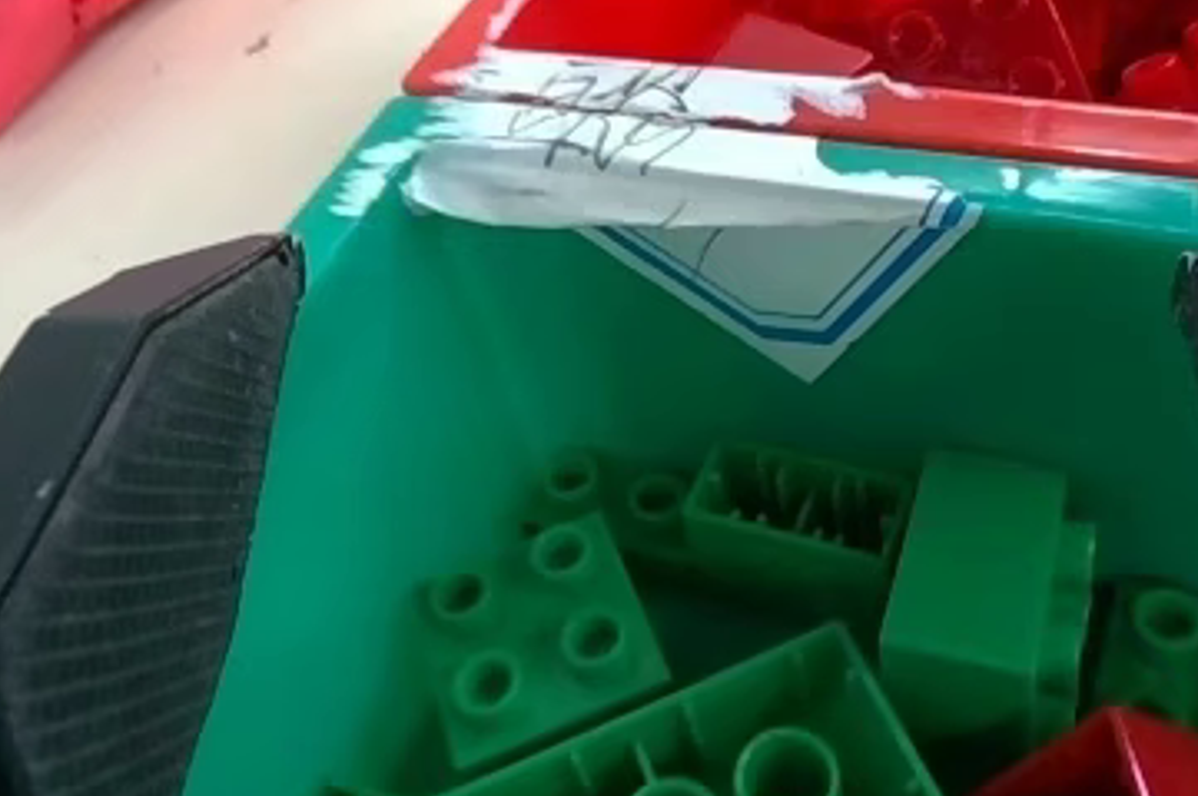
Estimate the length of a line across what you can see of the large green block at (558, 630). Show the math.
True size ≈ 2.9 cm
Endpoints: (434, 686), (634, 597)
Apparent size = √((634 − 434)² + (686 − 597)²) = 219 px
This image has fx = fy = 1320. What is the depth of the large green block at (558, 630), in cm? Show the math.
Distance = focal length × true size / apparent size = 1320 × 2.9 / 219 = 17.5 cm
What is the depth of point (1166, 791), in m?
0.135
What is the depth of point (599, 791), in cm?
15.5
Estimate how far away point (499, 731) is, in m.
0.166
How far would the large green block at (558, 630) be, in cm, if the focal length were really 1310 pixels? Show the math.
Distance = focal length × true size / apparent size = 1310 × 2.9 / 219 = 17.3 cm
